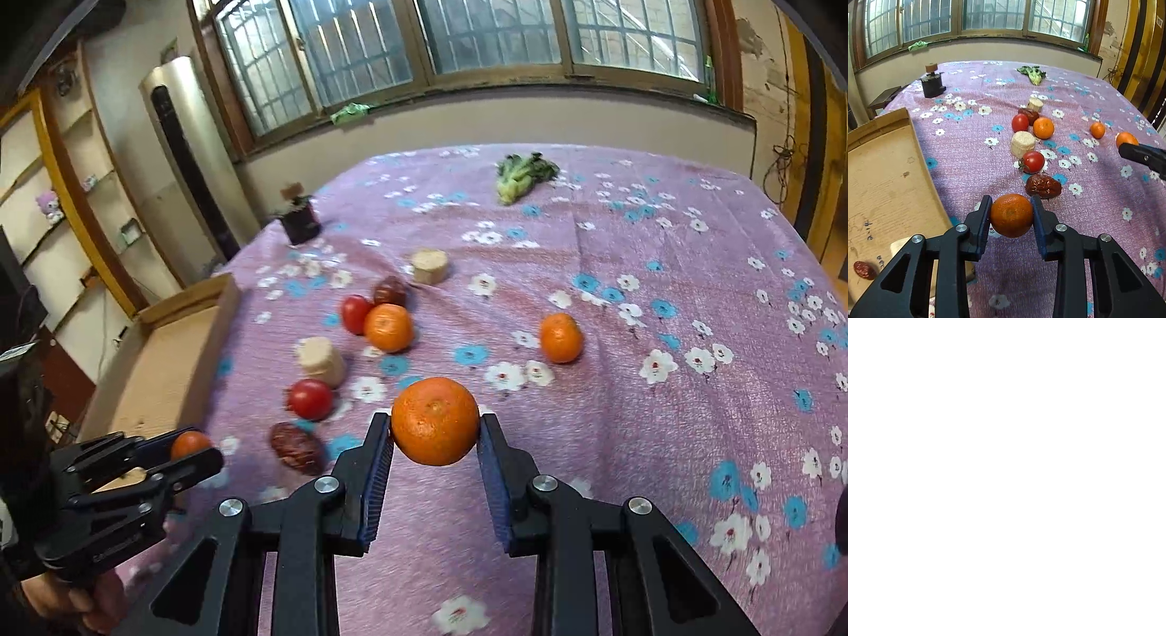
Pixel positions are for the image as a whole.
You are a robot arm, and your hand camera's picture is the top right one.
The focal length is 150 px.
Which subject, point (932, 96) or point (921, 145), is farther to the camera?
point (932, 96)

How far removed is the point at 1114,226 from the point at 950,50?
59.38 inches

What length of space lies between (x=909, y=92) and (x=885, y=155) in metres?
0.263

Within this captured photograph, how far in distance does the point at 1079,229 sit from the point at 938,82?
0.431 meters

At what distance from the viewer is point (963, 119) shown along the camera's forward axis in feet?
0.918

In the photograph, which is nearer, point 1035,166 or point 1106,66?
point 1035,166

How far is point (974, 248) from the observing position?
2.67 inches

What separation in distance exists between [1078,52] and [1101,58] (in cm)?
26.3

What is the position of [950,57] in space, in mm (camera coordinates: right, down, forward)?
(-517, -914, 1065)

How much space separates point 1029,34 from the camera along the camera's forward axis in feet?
3.327

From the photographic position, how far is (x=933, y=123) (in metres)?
0.269

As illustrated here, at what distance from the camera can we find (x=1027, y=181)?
17.8 cm

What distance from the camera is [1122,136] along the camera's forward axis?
0.472ft

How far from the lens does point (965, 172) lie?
199 millimetres

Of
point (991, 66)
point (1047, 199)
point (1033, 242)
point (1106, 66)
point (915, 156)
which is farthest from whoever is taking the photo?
point (1106, 66)

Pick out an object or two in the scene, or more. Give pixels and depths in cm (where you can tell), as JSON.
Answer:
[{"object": "cardboard tray", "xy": [878, 171]}, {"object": "floral bench", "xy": [1104, 196], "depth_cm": 18.3}]

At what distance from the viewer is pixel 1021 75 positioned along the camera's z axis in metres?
0.488

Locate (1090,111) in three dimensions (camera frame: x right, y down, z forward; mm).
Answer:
(224, -129, 349)
